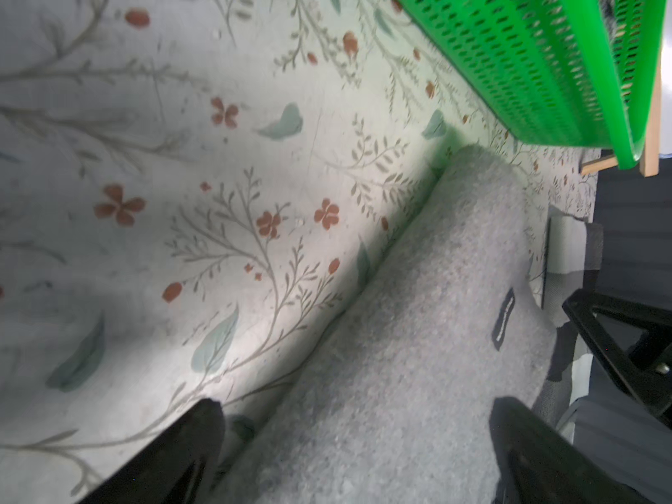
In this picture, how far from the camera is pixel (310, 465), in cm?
About 12.3 cm from the camera.
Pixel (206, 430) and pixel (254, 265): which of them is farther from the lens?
Pixel (254, 265) is the farther one.
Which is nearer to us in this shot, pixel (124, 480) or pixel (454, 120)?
Pixel (124, 480) is in front.
